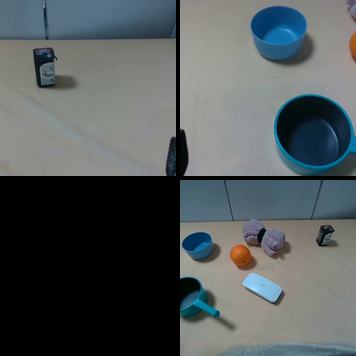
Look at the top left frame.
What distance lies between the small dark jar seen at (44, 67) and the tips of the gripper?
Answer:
That's about 400 mm.
